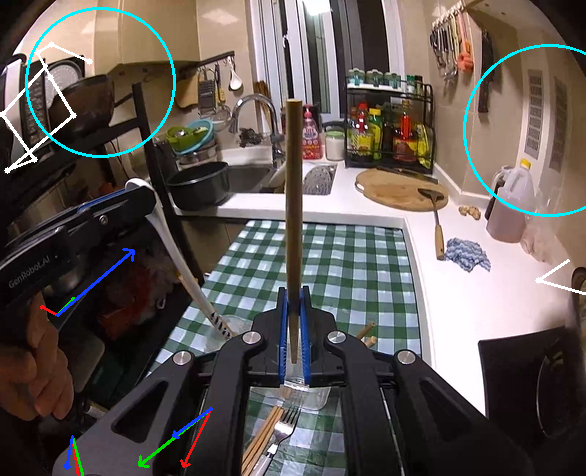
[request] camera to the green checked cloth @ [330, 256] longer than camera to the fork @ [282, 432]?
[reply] yes
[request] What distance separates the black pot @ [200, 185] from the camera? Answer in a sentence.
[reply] From the look of it, the black pot @ [200, 185] is 63.9 centimeters from the camera.
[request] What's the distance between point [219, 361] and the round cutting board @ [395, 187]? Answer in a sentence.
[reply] A string stretched from point [219, 361] to the round cutting board @ [395, 187] would measure 77.1 centimeters.
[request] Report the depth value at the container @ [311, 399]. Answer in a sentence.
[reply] Seen from the camera, the container @ [311, 399] lies at a depth of 24.9 centimeters.
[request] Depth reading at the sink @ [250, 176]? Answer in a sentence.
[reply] The distance between the lens and the sink @ [250, 176] is 99.0 centimeters.
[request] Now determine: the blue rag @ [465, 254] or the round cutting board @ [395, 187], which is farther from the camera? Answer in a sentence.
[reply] Of the blue rag @ [465, 254] and the round cutting board @ [395, 187], the camera is farther from the round cutting board.
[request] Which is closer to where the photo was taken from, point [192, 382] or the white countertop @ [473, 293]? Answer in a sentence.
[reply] Of point [192, 382] and the white countertop @ [473, 293], the lower depth value goes to point [192, 382].
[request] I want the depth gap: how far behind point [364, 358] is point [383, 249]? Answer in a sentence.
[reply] In this image, point [383, 249] is behind point [364, 358] by roughly 49.1 centimeters.
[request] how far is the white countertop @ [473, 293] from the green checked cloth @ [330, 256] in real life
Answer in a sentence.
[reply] As the crow flies, the green checked cloth @ [330, 256] to the white countertop @ [473, 293] is 35.4 centimeters.
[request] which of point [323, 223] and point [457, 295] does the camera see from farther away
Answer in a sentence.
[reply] Ranking point [323, 223] and point [457, 295] by depth, the farther comes out as point [323, 223].
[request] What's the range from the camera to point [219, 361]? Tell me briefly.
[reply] Point [219, 361] appears at a camera distance of 6.6 centimeters.
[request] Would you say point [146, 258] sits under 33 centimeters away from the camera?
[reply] no
